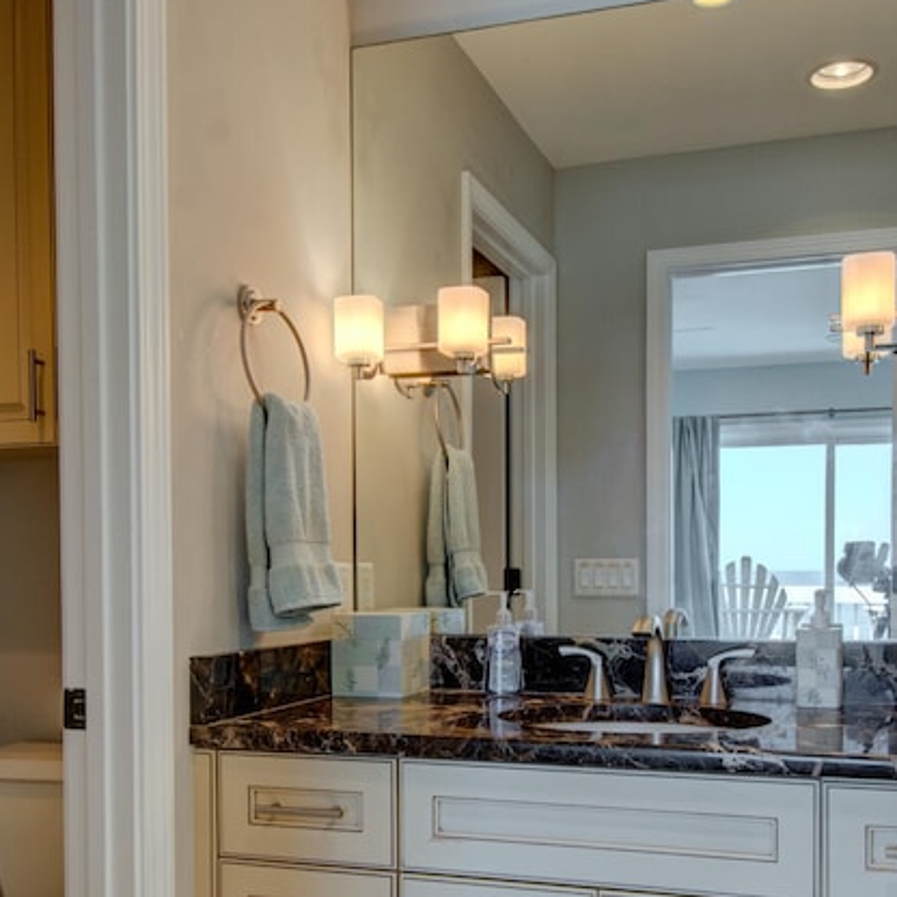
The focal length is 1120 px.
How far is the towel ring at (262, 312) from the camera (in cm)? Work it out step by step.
Opposite edges: (247, 285), (255, 398)
Real size ≈ 19.2 cm
Size in the image = √((255 − 247)² + (398 − 285)²) = 113 px
Depth = focal length × real size / size in the image = 1120 × 19.2 / 113 = 190.3 cm
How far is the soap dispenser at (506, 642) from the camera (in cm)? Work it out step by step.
Opposite edges: (505, 595), (505, 700)
Real size ≈ 20.6 cm
Size in the image = 700 − 595 = 105 px
Depth = focal length × real size / size in the image = 1120 × 20.6 / 105 = 219.7 cm
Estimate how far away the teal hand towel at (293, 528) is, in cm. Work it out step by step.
Opposite edges: (272, 392), (280, 631)
Real size ≈ 39.9 cm
Size in the image = √((280 − 272)² + (631 − 392)²) = 239 px
Depth = focal length × real size / size in the image = 1120 × 39.9 / 239 = 187.0 cm
